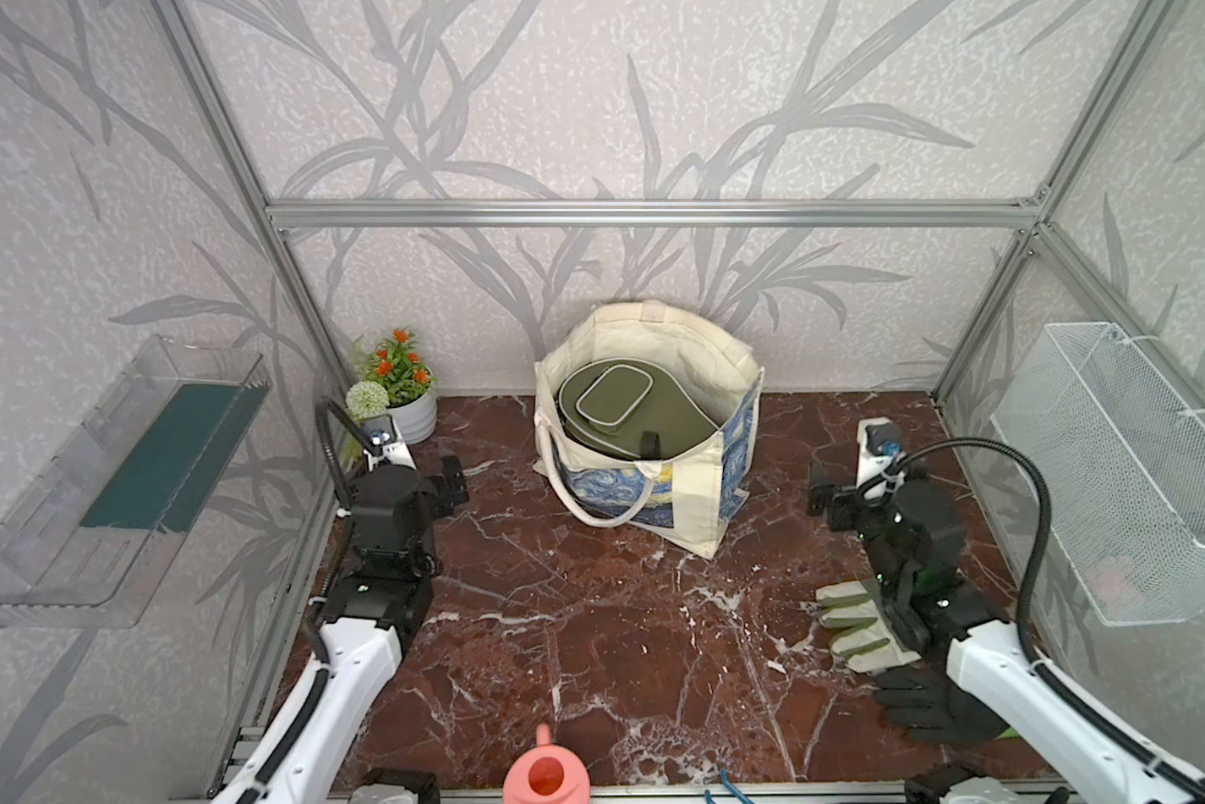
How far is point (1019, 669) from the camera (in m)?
0.523
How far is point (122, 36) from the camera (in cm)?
71.3
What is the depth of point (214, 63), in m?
0.812
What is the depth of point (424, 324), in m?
1.150
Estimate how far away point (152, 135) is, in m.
0.755
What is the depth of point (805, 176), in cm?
94.7
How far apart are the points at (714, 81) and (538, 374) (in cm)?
46.5
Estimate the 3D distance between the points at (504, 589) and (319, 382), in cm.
56.4
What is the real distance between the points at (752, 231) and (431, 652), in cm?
82.3
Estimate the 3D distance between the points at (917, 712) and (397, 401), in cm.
93.0
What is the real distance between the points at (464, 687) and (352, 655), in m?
0.392
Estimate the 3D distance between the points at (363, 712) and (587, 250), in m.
0.774
